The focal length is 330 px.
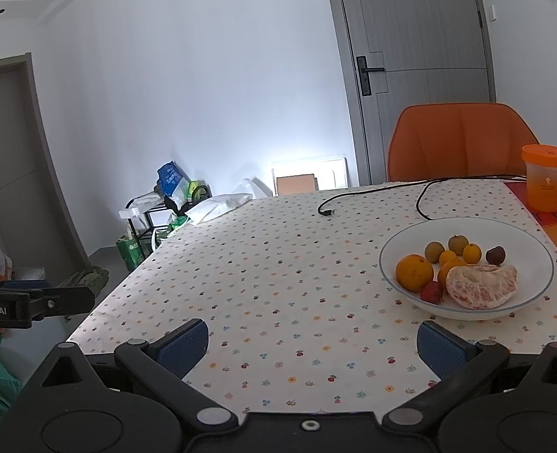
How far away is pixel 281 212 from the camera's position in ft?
2.273

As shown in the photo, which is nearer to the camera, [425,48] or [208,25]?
[425,48]

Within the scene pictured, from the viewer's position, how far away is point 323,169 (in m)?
1.981

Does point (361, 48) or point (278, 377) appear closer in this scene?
point (278, 377)

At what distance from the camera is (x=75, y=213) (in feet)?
8.609

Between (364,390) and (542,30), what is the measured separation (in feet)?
4.776

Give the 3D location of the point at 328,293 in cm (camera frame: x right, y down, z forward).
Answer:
(6.1, 8.2, 39.3)

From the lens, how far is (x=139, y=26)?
1863mm

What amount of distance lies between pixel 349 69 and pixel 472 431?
1.934m

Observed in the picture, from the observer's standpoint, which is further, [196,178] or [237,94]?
[196,178]

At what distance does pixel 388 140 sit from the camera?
5.937 feet

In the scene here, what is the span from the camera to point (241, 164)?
212.4 centimetres

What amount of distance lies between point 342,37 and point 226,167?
3.636 feet

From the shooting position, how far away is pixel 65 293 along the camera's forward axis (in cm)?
19.0

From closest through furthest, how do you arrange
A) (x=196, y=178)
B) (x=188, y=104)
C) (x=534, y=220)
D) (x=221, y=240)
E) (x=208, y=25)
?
(x=534, y=220) < (x=221, y=240) < (x=208, y=25) < (x=188, y=104) < (x=196, y=178)

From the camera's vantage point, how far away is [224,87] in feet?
6.338

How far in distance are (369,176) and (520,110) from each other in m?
0.987

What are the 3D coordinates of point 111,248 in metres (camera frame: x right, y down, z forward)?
(-1.530, 0.181, 2.720)

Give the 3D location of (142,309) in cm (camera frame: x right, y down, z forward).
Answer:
(-20.5, 12.0, 44.7)

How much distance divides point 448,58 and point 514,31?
0.483 meters

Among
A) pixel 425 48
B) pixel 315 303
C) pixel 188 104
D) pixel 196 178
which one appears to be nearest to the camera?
pixel 315 303

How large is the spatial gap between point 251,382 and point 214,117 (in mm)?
1985

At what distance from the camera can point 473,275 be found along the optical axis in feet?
0.950
